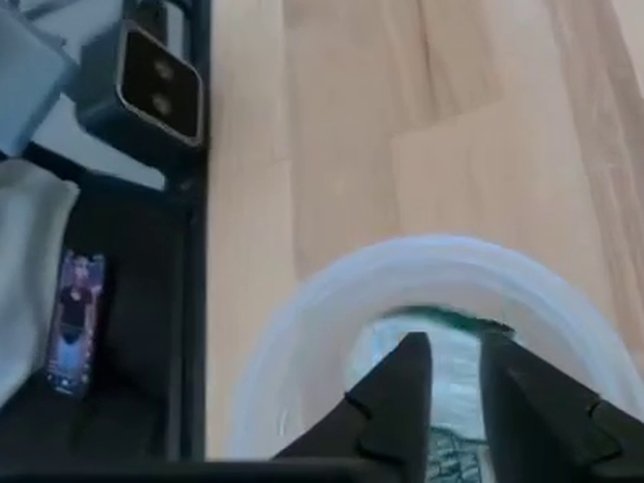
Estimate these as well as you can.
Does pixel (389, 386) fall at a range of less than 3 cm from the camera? No
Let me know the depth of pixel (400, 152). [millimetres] 213 mm
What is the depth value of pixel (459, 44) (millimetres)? 215 mm
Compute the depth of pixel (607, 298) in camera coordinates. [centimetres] 15.7 cm
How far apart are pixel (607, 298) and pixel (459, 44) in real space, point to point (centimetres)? 12.0 cm
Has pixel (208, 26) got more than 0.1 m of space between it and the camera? Yes
